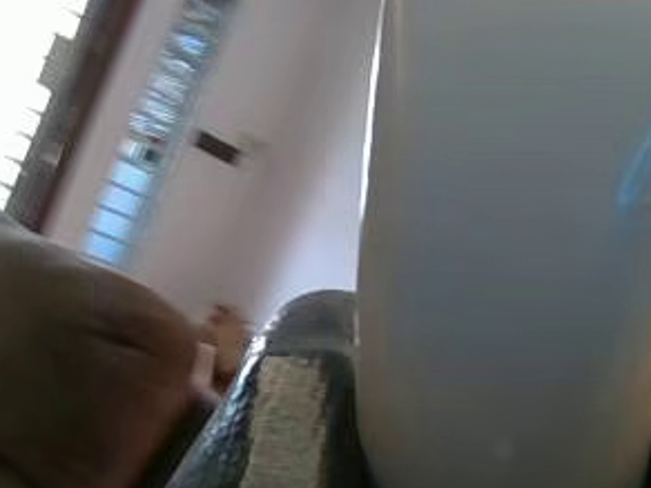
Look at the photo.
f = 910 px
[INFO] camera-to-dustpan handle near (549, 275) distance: 0.06 meters.
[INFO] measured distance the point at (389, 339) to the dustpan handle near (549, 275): 0.01 meters.
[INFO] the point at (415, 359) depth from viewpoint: 0.06 meters.
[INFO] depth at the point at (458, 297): 0.06 meters.
